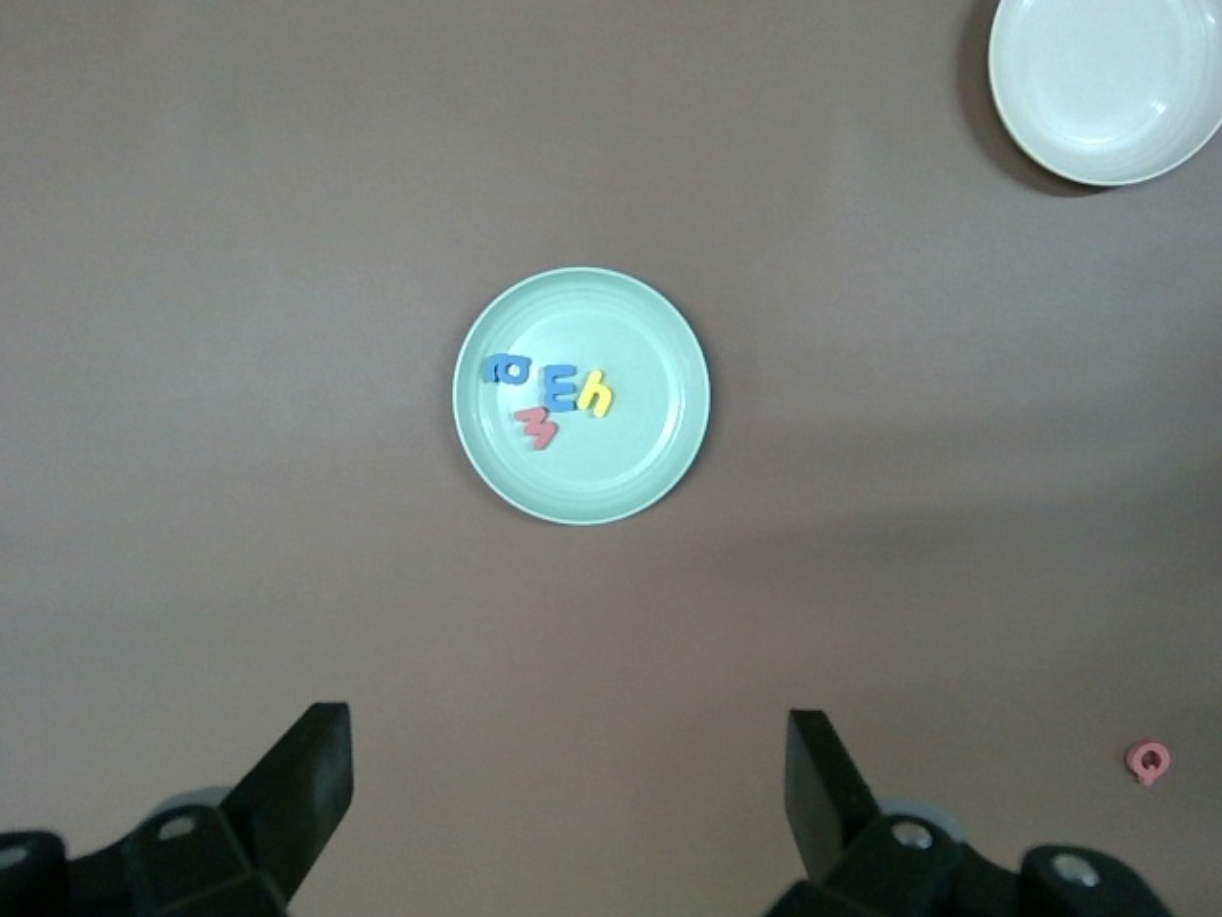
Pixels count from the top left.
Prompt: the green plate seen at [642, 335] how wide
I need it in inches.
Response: 7.9 in

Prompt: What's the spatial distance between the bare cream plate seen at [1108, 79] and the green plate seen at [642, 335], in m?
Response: I get 0.422 m.

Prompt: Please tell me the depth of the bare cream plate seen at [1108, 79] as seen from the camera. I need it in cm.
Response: It's about 58.3 cm away.

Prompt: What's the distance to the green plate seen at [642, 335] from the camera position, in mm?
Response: Depth: 589 mm.

